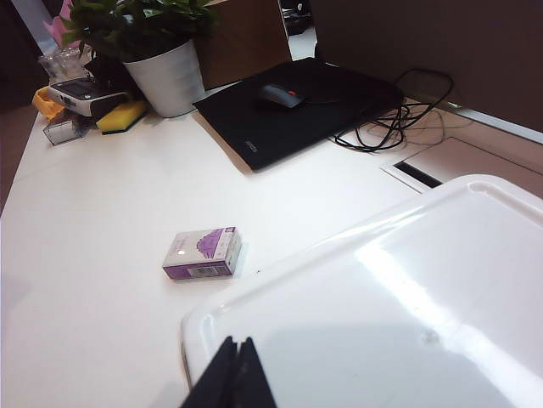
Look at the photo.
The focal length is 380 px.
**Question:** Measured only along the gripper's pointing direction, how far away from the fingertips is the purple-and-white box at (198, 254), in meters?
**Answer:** 0.263 m

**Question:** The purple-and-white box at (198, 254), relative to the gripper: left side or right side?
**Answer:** Left

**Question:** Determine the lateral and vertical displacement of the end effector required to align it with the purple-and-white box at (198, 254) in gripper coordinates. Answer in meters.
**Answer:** Left 0.080 m, down 0.184 m

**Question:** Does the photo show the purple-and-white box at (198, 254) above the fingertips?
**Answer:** Yes

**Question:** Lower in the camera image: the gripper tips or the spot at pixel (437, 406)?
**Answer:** The spot at pixel (437, 406)

